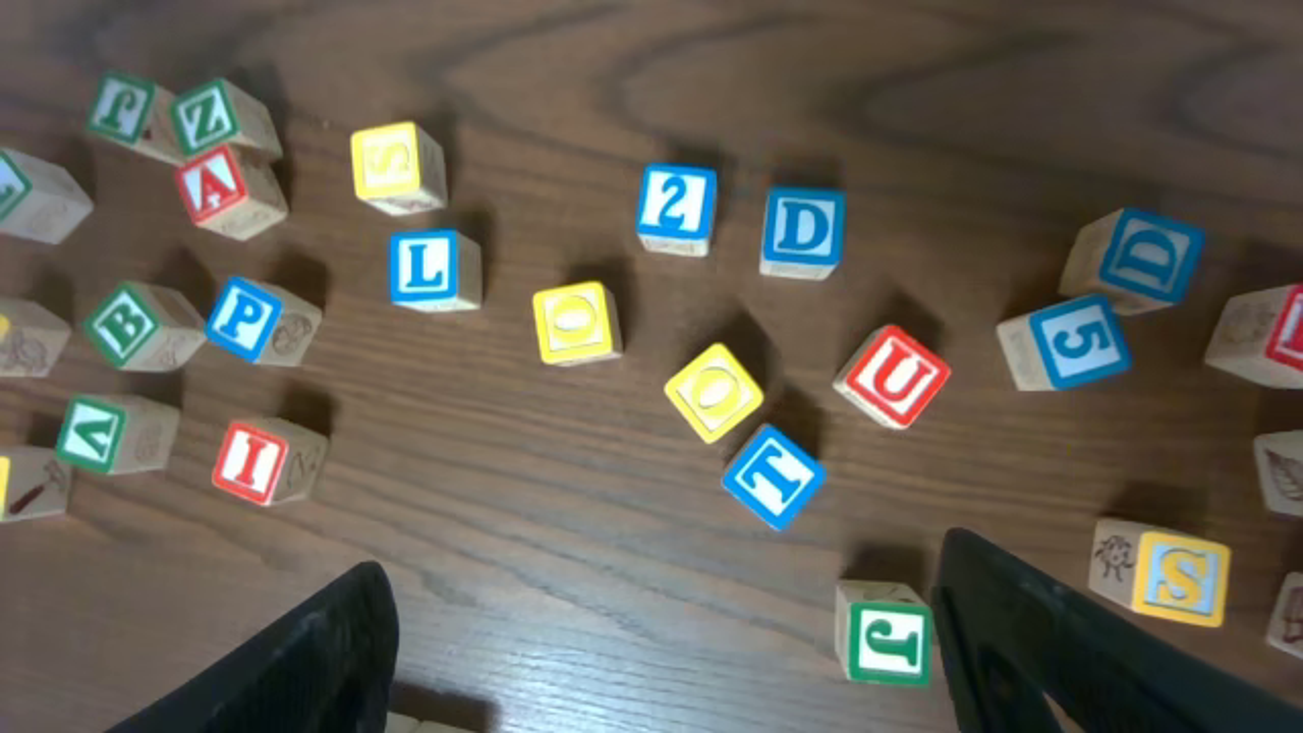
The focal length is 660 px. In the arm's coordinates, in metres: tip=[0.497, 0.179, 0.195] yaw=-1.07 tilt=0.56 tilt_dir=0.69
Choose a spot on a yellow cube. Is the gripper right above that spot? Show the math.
Yellow cube: at (713, 389)
Going straight down, the gripper lands at: (699, 497)
Gap right in the image ≈ 0.007 m
Gap up in the image ≈ 0.044 m
Image right, in the arm's axes = (cos(yaw), sin(yaw)) = (cos(-1.07), sin(-1.07)) = (0.480, -0.877)
Image up, in the arm's axes = (-sin(yaw), cos(yaw)) = (0.877, 0.480)
Move = gap right × image right + gap up × image up = 0.007 × (0.480, -0.877) + 0.044 × (0.877, 0.480) = (0.042, 0.015) m
Target = tip + move = (0.497, 0.179) + (0.042, 0.015) = (0.539, 0.194) m
Length of the move = √(0.042² + 0.015²) = 0.045 m
Lined up (within 0.02 m)? 0.045 ≥ 0.02, so no
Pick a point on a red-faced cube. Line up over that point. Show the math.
Red-faced cube: at (892, 375)
Going straight down, the gripper lands at: (699, 497)
Gap right in the image ≈ 0.075 m
Gap up in the image ≈ 0.050 m
Image right, in the arm's axes = (cos(yaw), sin(yaw)) = (cos(-1.07), sin(-1.07)) = (0.480, -0.877)
Image up, in the arm's axes = (-sin(yaw), cos(yaw)) = (0.877, 0.480)
Move = gap right × image right + gap up × image up = 0.075 × (0.480, -0.877) + 0.050 × (0.877, 0.480) = (0.080, -0.042) m
Target = tip + move = (0.497, 0.179) + (0.080, -0.042) = (0.577, 0.137) m
Length of the move = √(0.080² + (-0.042)²) = 0.090 m
Already lined up (within 0.02 m)? 0.090 ≥ 0.02, so no
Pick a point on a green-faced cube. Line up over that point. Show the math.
Green-faced cube: at (147, 324)
Going straight down, the gripper lands at: (699, 497)
Gap right in the image ≈ -0.247 m
Gap up in the image ≈ 0.074 m
Image right, in the arm's axes = (cos(yaw), sin(yaw)) = (cos(-1.07), sin(-1.07)) = (0.480, -0.877)
Image up, in the arm's axes = (-sin(yaw), cos(yaw)) = (0.877, 0.480)
Move = gap right × image right + gap up × image up = -0.247 × (0.480, -0.877) + 0.074 × (0.877, 0.480) = (-0.054, 0.252) m
Target = tip + move = (0.497, 0.179) + (-0.054, 0.252) = (0.443, 0.431) m
Length of the move = √((-0.054)² + 0.252²) = 0.258 m
Already lined up (within 0.02 m)? 0.258 ≥ 0.02, so no
